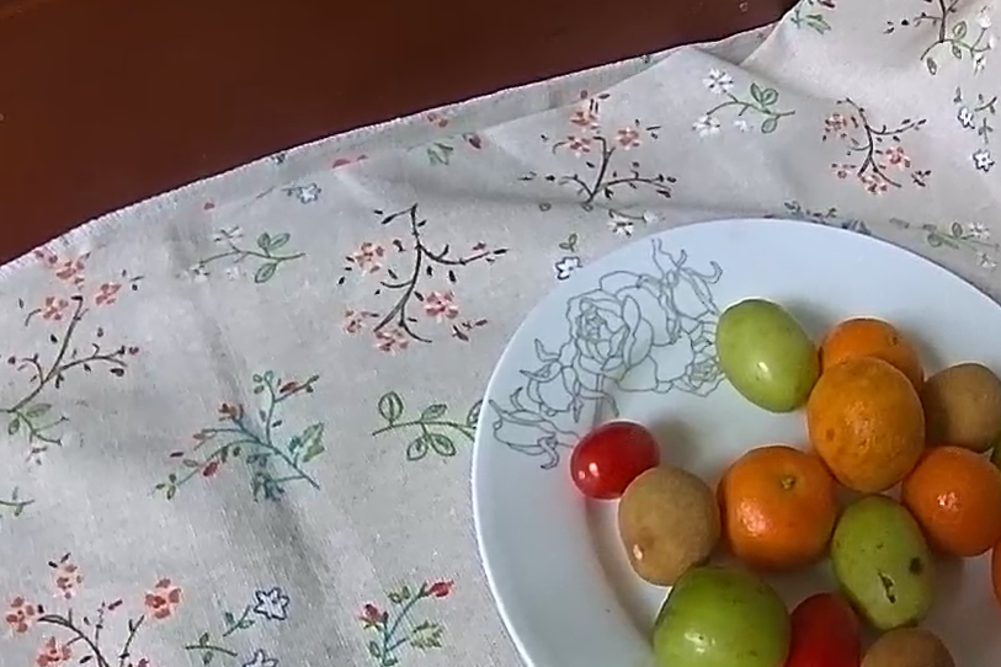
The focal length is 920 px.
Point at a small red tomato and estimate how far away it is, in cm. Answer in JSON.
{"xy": [612, 458], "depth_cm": 23.0}
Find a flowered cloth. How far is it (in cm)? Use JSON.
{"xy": [148, 506], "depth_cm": 25.9}
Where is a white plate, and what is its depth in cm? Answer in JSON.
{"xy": [555, 593], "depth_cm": 22.1}
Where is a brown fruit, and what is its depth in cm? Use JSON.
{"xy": [669, 523], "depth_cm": 21.4}
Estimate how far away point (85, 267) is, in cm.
30.6
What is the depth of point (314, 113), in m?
0.314
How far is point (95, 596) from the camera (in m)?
0.248
